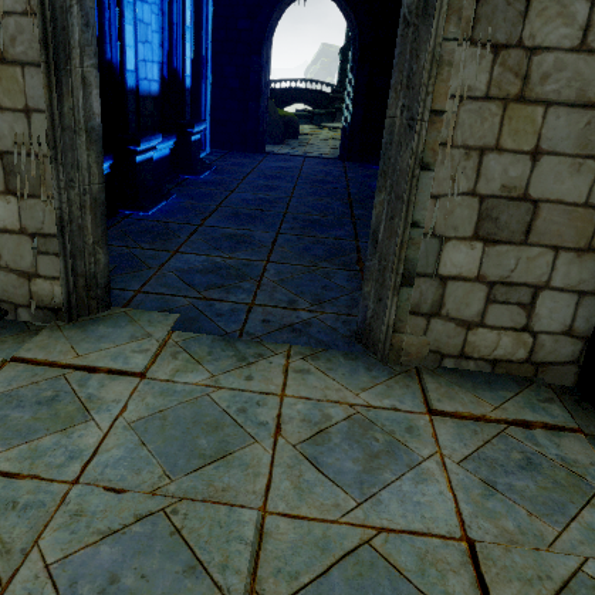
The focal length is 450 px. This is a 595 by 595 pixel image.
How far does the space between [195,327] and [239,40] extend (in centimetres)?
1154

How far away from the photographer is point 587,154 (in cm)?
315

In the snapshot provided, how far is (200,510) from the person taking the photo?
2.55m

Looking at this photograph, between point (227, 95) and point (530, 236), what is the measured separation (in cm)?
1207

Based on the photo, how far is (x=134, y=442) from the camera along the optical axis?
2.97 meters

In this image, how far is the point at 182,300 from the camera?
15.3ft

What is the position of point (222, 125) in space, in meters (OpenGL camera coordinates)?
(-2.39, 5.48, -13.70)

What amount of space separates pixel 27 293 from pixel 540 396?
435 centimetres

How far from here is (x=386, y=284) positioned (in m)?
3.81

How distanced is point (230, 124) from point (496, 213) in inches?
469

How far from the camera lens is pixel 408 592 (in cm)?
234

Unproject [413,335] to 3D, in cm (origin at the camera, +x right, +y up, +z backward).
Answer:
(96, -29, -388)

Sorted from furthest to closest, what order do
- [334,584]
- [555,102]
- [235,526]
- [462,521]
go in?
[555,102]
[462,521]
[235,526]
[334,584]

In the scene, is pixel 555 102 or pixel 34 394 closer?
pixel 555 102

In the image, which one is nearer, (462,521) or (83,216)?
(462,521)

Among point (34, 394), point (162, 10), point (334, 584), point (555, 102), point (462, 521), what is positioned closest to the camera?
point (334, 584)

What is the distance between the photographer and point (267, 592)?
227 cm

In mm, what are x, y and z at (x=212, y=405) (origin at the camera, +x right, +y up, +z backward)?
(-612, -741, -3340)

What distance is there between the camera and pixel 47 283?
154 inches

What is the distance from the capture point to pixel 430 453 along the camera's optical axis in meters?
3.14

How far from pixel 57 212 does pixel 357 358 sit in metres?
2.79

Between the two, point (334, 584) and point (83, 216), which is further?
point (83, 216)

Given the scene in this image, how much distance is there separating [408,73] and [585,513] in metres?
2.97
